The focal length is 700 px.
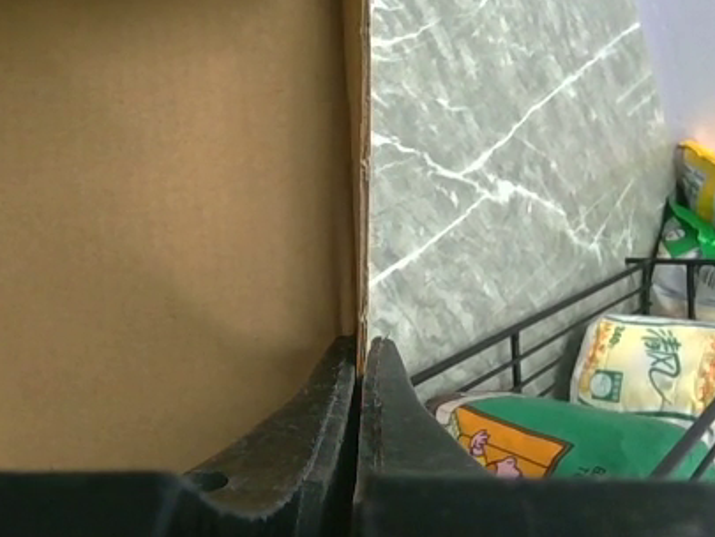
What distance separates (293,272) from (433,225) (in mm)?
201

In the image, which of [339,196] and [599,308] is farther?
[599,308]

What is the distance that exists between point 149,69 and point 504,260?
0.939 feet

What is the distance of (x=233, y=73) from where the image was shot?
15.3cm

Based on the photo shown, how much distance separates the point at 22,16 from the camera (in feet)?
0.480

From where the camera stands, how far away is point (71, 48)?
14.8 cm

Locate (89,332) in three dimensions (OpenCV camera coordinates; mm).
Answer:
(-59, 14, 156)

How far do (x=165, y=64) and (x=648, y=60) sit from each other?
540mm

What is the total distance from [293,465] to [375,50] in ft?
0.866

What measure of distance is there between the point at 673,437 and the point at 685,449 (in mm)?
38

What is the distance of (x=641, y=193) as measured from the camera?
1.886 ft

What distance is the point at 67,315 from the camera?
6.09 inches

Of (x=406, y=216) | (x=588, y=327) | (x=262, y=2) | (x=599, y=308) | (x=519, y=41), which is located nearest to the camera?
(x=262, y=2)

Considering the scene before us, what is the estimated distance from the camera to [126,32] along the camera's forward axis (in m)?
0.149

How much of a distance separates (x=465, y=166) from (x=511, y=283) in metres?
0.081

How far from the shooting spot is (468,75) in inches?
14.67

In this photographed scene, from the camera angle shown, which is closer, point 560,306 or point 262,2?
point 262,2

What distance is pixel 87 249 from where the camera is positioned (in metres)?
0.155

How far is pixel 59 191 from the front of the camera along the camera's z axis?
0.500 feet

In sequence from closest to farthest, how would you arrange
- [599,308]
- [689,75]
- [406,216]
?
1. [406,216]
2. [599,308]
3. [689,75]

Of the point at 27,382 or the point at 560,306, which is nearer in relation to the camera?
the point at 27,382

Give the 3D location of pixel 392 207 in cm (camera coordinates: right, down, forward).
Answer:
(1.7, -2.8, 32.5)

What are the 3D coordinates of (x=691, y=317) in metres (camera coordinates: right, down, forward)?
(0.256, 0.037, 0.520)
